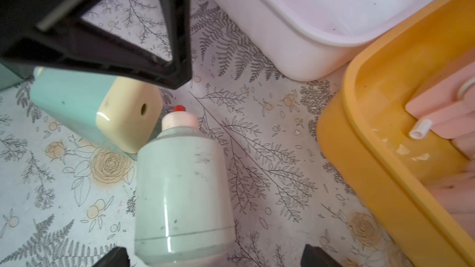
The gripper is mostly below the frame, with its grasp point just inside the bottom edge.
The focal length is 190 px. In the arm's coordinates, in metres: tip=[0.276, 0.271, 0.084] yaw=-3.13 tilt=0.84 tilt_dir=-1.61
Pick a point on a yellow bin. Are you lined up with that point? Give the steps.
Yellow bin: at (384, 163)
Spot straight below the gripper: (215, 259)
Offset right in the image ≈ 0.112 m
Offset up in the image ≈ 0.052 m
Image right, in the arm's axes = (cos(yaw), sin(yaw)) = (cos(-3.13), sin(-3.13)) = (-1.000, -0.012)
Image up, in the arm's axes = (-sin(yaw), cos(yaw)) = (0.012, -1.000)
Move = offset right · image right + offset up · image up = 0.112 · (-1.000, -0.012) + 0.052 · (0.012, -1.000) = (-0.111, -0.053) m
New position = tip + move = (0.276, 0.271) + (-0.111, -0.053) = (0.165, 0.218) m
Distance to move = √((-0.111)² + (-0.053)²) = 0.123 m
Lined up (within 0.02 m)? 0.123 ≥ 0.02, so no
